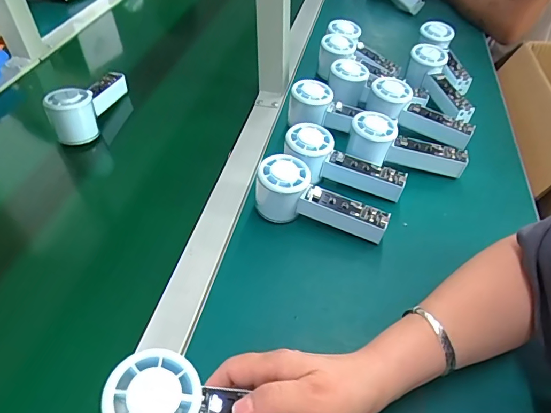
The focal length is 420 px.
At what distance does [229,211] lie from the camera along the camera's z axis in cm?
49.6

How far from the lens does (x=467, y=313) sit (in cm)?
33.2

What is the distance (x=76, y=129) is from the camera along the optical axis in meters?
0.56

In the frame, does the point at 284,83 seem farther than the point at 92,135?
Yes

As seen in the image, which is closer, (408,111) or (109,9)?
(408,111)

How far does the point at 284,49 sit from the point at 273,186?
282 millimetres

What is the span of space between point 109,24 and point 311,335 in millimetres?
952

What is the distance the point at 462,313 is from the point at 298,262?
0.572 feet

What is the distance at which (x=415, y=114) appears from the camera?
23.06 inches

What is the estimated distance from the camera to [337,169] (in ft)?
1.65

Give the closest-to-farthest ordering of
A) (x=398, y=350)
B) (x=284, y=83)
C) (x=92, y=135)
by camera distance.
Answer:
(x=398, y=350) < (x=92, y=135) < (x=284, y=83)

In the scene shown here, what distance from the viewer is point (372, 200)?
0.52 m

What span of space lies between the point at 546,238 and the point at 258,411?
0.27 meters

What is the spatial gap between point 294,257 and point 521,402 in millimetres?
242

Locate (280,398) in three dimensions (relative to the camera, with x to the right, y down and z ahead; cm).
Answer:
(0.3, 12.4, 26.9)

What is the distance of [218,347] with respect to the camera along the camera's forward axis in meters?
0.39

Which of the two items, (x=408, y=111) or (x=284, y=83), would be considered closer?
(x=408, y=111)

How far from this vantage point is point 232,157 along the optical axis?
1.830 ft

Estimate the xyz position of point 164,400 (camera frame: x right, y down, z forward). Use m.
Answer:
(-0.068, 0.120, 0.259)

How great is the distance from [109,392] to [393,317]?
0.865 ft

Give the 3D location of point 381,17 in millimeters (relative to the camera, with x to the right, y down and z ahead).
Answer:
(240, -424, 930)

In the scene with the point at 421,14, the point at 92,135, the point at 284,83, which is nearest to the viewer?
the point at 92,135

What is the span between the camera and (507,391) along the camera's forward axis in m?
0.34
